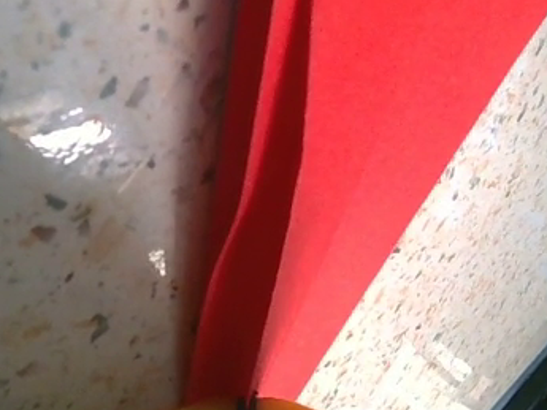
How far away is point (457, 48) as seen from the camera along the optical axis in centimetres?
9.9

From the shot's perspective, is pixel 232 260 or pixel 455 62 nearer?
pixel 232 260

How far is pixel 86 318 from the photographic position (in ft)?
0.211

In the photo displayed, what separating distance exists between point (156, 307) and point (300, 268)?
0.029 meters

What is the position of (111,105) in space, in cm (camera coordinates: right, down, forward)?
(-1.4, -0.9, 5.4)

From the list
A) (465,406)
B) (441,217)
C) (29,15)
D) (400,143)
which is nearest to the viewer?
(29,15)

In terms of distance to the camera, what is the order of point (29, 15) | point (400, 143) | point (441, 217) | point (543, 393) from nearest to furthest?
1. point (29, 15)
2. point (400, 143)
3. point (441, 217)
4. point (543, 393)

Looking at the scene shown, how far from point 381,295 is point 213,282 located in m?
0.060

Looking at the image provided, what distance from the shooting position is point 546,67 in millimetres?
136

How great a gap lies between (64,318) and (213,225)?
20 millimetres

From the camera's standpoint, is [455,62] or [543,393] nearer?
[455,62]

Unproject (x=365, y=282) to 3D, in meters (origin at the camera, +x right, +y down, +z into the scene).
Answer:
(0.017, 0.015, 0.117)

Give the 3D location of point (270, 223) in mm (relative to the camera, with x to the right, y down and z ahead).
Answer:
(0, 2, 76)

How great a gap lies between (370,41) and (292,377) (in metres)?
0.063

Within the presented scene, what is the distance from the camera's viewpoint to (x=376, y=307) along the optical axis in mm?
128

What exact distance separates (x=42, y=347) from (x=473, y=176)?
0.101 m

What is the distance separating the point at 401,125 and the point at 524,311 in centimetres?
19.2

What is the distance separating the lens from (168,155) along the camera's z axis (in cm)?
6.2

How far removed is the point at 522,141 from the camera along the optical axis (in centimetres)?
14.9

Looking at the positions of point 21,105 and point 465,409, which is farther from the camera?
point 465,409

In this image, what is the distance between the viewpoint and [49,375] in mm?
64

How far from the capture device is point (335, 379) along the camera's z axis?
0.130 m

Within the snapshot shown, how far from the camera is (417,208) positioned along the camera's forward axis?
11.9 cm
